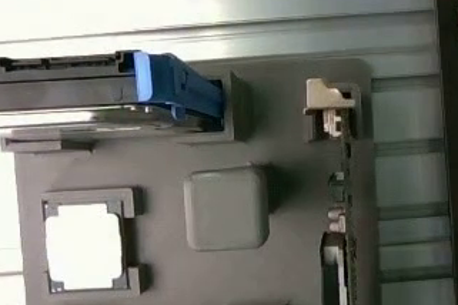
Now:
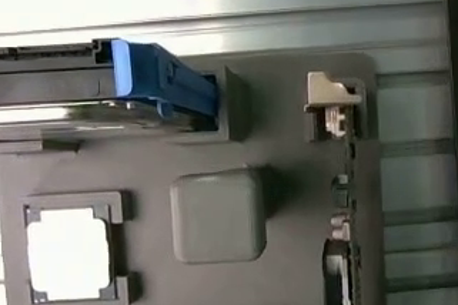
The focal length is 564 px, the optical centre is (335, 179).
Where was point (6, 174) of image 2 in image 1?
[25, 172]
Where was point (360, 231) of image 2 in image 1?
[355, 224]
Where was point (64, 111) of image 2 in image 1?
[90, 115]
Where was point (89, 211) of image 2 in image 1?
[103, 206]
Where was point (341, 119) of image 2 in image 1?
[338, 120]
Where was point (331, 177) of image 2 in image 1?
[329, 174]
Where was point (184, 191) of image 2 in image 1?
[196, 186]
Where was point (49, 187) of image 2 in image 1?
[65, 184]
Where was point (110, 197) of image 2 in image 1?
[123, 193]
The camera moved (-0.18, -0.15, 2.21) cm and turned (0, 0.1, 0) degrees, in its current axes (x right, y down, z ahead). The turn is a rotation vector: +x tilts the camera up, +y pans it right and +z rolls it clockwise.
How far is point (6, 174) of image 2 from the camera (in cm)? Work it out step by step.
In image 1: (25, 172)
Lens distortion: small
Without the rotation = (25, 172) rotated by (0, -0.1, 0) degrees = (24, 172)
Parallax in x = 24 - 6 = 18 px
Pixels from centre = 24 - 335 = -311 px
Depth = (focal length * move right - pixels from centre * move ahead) / parallax = (564 * (-0.18) - (-311) * 2.21) / 18 = (-101.52 - (-687.31)) / 18 = 585.79 / 18 = 32.5 cm
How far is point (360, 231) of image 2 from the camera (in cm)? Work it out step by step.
In image 1: (355, 224)
Lens distortion: small
Without the rotation = (355, 224) rotated by (0, -0.1, 0) degrees = (354, 224)
Parallax in y = 224 - 231 = -7 px, too small to triangulate
Estimated depth ~ 32.3 cm
